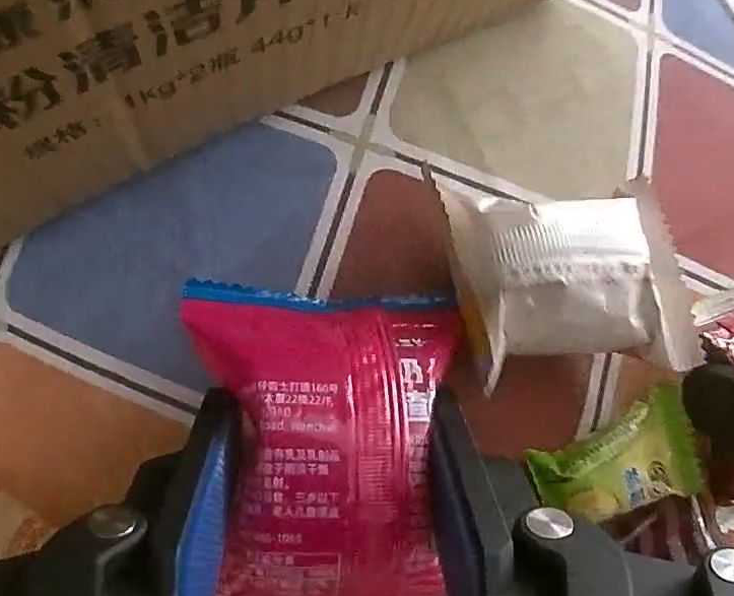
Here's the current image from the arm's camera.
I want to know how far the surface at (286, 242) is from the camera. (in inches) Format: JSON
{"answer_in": 5.8}
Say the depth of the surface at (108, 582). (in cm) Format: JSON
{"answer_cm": 6.9}
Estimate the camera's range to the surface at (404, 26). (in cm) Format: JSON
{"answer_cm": 13.5}
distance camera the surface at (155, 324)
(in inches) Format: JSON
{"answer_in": 5.5}
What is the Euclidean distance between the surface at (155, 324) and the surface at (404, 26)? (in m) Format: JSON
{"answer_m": 0.090}
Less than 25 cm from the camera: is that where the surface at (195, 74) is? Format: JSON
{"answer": true}
